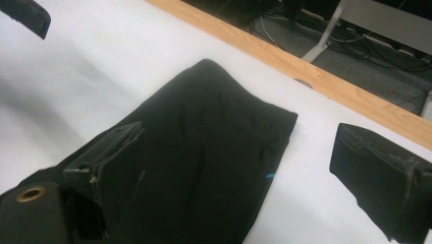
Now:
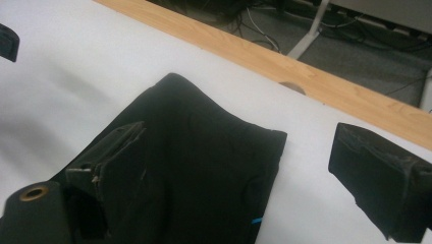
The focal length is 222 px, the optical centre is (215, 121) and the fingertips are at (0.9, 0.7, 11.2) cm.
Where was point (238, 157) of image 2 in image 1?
[258, 128]
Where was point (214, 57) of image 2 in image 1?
[238, 51]
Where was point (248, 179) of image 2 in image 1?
[265, 144]
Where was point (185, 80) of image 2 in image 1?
[217, 66]
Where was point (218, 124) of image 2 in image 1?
[243, 101]
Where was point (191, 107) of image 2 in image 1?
[221, 86]
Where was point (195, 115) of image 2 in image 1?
[224, 93]
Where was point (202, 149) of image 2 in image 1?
[229, 119]
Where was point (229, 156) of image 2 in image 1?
[251, 126]
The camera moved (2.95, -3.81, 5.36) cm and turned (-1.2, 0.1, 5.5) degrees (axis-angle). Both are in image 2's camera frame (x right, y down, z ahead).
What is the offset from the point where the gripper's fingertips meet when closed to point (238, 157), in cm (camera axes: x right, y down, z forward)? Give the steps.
Match in image 1: (258, 128)
Lens distortion: small
Corrected for the turn = (258, 128) rotated by (1.2, -0.1, -5.5) degrees = (258, 119)
Parallax in y = 119 − 157 = -38 px
Pixels from centre = 119 − 121 = -2 px
Depth = (focal length × move down − pixels from centre × move ahead) ÷ parallax = (222 × (-3.81) − (-2) × 5.36) ÷ (-38) = (-845.82 − (-10.72)) ÷ (-38) = -835.1 ÷ (-38) = 22.0 cm
Right of the camera = (x − centre x) × depth ÷ focal length = (238 − 215) × 22.0 ÷ 222 = 2.3 cm
Down from the camera = (y − centre y) × depth ÷ focal length = (157 − 121) × 22.0 ÷ 222 = 3.6 cm
Offset = (right, down, depth) − fingertips = (2.3, 3.6, 22.0) − (0.9, 0.7, 11.2) = (1.4, 2.9, 10.8) cm
Between the fingers? no
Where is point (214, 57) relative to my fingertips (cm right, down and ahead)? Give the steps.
Match in image 1: (238, 51)
Lens distortion: small
Corrected for the turn = (238, 51) rotated by (1.2, -0.1, -5.5) degrees = (231, 44)
Parallax in x = 231 − 214 = 17 px
Pixels from centre = 231 − 215 = 16 px
Depth = (focal length × move right − pixels from centre × move ahead) ÷ parallax = (222 × 2.95 − 16 × 5.36) ÷ 17 = (654.9 − 85.76) ÷ 17 = 569.14 ÷ 17 = 33.5 cm
Right of the camera = (x − centre x) × depth ÷ focal length = (214 − 215) × 33.5 ÷ 222 = -0.2 cm
Down from the camera = (y − centre y) × depth ÷ focal length = (57 − 121) × 33.5 ÷ 222 = -9.7 cm
Offset = (right, down, depth) − fingertips = (-0.2, -9.7, 33.5) − (0.9, 0.7, 11.2) = (-1.1, -10.4, 22.3) cm
Between the fingers? no
